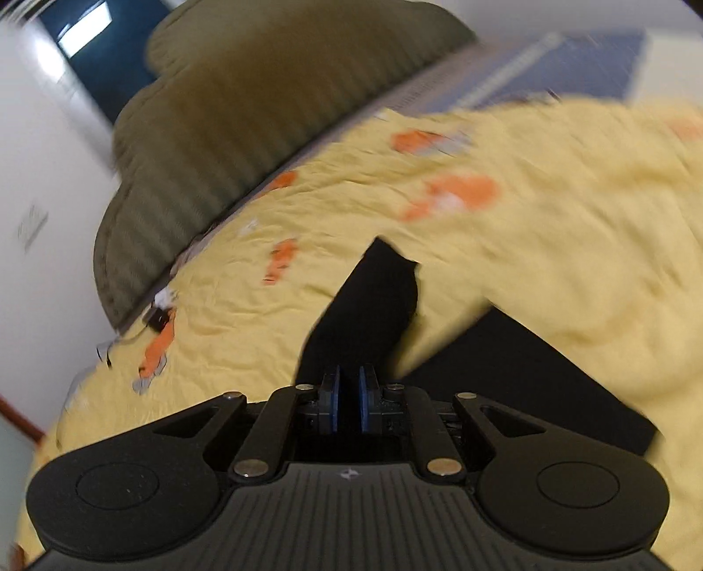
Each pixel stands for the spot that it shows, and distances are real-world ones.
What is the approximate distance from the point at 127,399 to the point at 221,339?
24.0 centimetres

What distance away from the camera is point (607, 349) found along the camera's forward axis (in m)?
0.121

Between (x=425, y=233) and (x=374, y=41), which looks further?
(x=374, y=41)

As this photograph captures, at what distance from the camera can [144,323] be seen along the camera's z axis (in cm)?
62.3

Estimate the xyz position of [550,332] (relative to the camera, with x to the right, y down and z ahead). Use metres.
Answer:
(0.105, 0.020, 0.148)

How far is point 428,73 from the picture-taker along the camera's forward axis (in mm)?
1083

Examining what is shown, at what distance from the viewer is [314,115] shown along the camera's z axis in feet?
3.600

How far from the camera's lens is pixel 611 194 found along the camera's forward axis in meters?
0.166

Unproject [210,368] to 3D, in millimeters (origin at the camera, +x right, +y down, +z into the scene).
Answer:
(-148, 78, 321)

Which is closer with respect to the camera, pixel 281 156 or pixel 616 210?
pixel 616 210

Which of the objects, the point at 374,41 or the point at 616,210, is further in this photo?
the point at 374,41

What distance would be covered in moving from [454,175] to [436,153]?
8.5 centimetres

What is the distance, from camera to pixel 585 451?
5.2cm

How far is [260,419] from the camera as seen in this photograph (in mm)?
76

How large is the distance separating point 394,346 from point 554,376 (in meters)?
0.092

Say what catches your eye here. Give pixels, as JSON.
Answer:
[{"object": "dark window", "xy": [88, 48]}]

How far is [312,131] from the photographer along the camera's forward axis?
112.0cm

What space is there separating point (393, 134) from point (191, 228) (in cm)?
78.3
